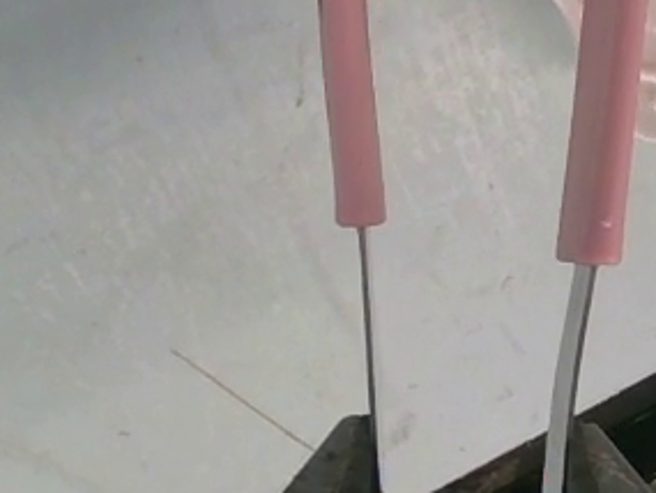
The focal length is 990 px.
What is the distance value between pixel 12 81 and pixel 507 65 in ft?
0.32

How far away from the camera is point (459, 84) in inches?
8.27

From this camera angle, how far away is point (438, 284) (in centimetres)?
23.0

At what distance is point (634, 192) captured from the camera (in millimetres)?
232

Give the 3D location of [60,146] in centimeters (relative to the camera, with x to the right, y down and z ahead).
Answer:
(-4.8, -1.8, 19.7)

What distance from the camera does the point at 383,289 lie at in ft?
0.74

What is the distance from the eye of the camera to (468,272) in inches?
9.08

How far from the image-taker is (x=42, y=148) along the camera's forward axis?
7.74 inches

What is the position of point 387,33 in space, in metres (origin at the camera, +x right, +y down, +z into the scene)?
(0.013, -0.042, 0.202)

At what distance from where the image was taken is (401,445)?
24.7 centimetres

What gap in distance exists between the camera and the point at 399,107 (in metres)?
0.21

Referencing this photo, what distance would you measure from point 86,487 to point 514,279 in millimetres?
109

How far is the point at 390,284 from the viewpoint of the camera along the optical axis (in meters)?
0.23

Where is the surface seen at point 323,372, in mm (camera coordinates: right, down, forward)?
(0, 29, 232)
